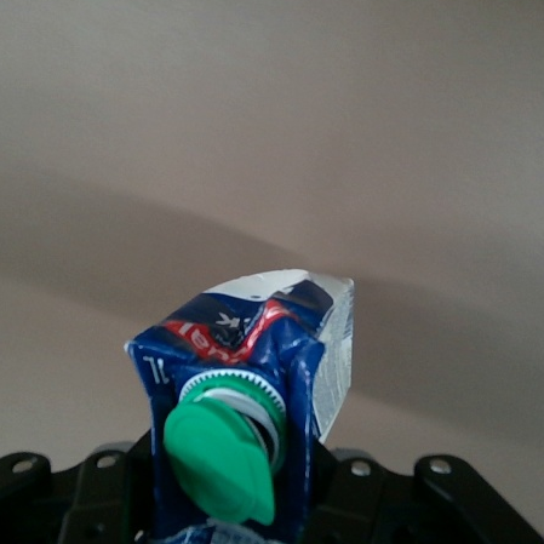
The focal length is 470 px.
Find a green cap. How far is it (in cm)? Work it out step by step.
Position in the image: (219, 462)
Edges: (189, 401), (248, 519)
Size in pixels = √((248 - 189)² + (519 - 401)²) = 132 px
Actual size ≈ 3.2 cm
Distance = focal length × actual size / size in pixels = 470 × 3.2 / 132 = 11.4 cm
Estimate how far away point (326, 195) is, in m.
0.34
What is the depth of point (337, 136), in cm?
32.8
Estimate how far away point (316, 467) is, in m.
0.11
